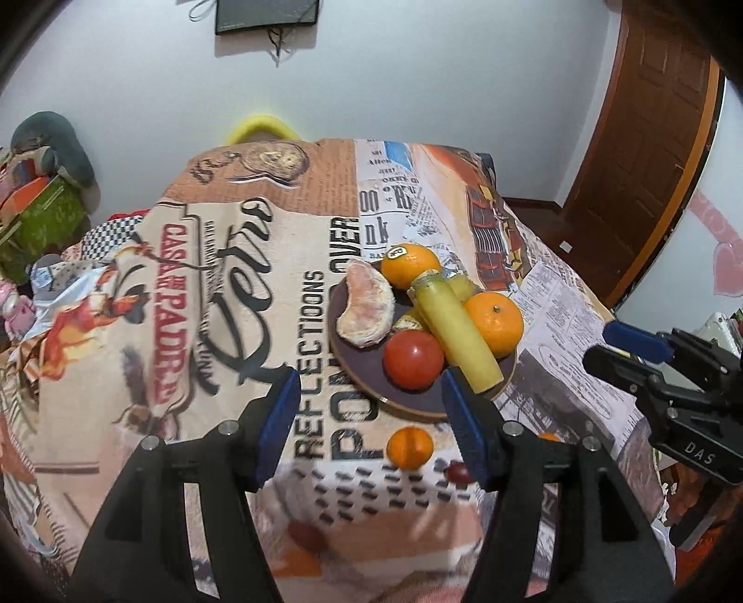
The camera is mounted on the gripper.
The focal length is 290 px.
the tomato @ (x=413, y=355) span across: 4.9 centimeters.
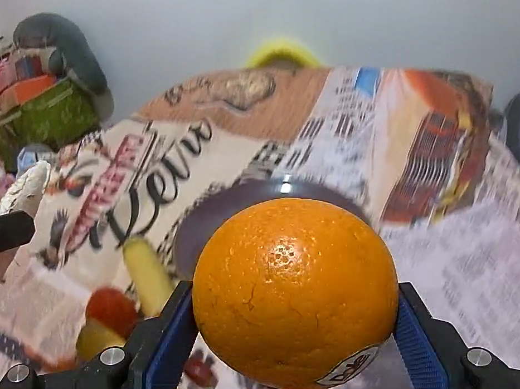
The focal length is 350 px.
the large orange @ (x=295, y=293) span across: 6.1 centimeters.
